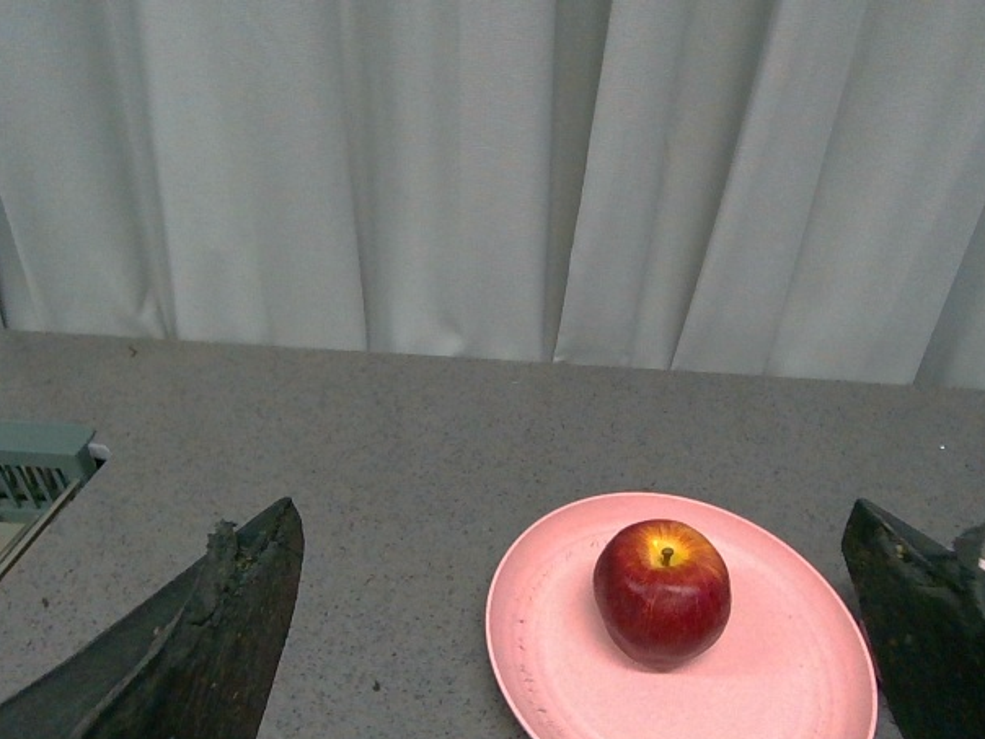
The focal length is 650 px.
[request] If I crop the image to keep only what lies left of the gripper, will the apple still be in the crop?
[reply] no
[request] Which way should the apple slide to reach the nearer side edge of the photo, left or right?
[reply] right
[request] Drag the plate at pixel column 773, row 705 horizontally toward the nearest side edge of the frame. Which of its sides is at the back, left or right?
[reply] left
